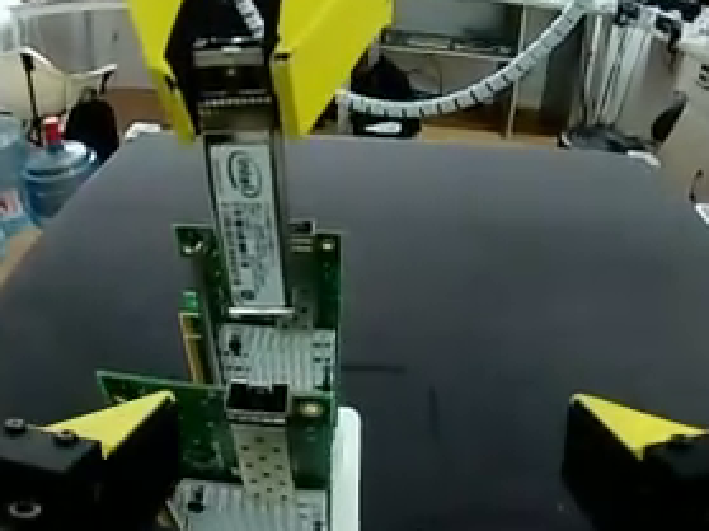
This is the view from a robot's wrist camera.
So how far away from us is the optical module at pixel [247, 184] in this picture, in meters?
0.107 meters
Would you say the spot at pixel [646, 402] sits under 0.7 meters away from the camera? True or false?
True
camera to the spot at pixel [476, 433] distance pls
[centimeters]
30.2 centimeters
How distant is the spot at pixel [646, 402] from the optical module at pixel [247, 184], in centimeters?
31.9 centimeters
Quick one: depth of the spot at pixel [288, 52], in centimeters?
9.4 centimeters
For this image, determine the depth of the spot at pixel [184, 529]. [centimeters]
17.1 centimeters
